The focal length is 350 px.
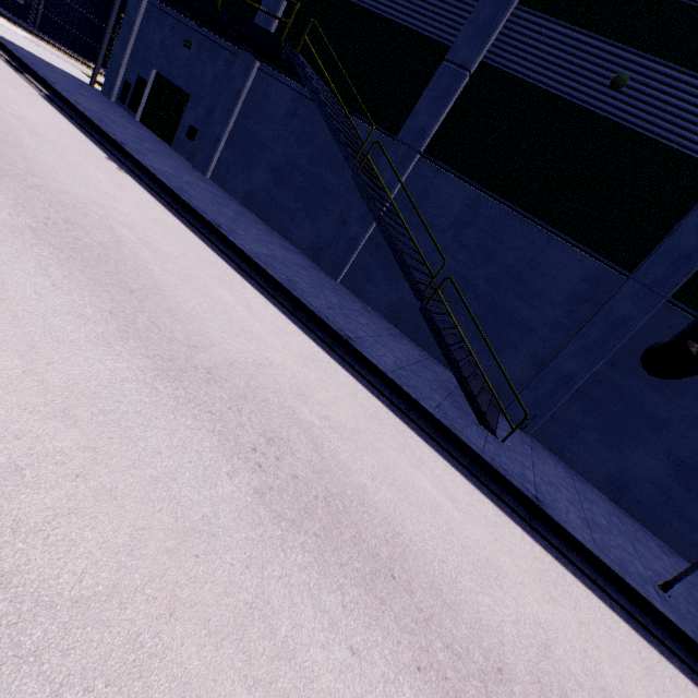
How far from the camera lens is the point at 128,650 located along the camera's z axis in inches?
79.4

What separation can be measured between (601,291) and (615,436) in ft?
13.1

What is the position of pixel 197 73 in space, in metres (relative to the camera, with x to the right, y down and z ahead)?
(-6.57, -11.97, 15.17)

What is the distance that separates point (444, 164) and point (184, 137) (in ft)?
39.5

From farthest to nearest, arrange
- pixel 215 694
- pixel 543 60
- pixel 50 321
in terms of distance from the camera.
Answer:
1. pixel 543 60
2. pixel 50 321
3. pixel 215 694

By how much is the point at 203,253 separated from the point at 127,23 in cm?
1732

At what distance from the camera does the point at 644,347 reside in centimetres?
917

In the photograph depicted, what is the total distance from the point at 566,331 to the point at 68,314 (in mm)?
11083

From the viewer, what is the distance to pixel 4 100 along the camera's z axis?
8867 millimetres

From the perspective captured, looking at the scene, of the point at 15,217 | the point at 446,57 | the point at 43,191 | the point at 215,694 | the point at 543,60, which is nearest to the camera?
the point at 215,694

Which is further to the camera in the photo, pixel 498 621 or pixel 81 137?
pixel 81 137

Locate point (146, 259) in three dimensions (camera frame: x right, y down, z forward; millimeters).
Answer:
(-3591, -1597, 6195)

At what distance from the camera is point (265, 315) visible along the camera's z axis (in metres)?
7.16

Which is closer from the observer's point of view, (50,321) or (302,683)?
(302,683)

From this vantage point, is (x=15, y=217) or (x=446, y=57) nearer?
(x=15, y=217)

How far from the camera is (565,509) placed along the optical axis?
712cm

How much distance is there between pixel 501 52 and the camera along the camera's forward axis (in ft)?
33.2

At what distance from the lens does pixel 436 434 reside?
7.02 meters

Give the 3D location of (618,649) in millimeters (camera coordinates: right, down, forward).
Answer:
(3665, 4079, 4738)

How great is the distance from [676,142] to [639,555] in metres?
9.77

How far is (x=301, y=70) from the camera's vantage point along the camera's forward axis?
1002 cm

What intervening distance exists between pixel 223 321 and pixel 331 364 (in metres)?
2.23

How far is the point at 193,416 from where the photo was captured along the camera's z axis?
3.79 metres
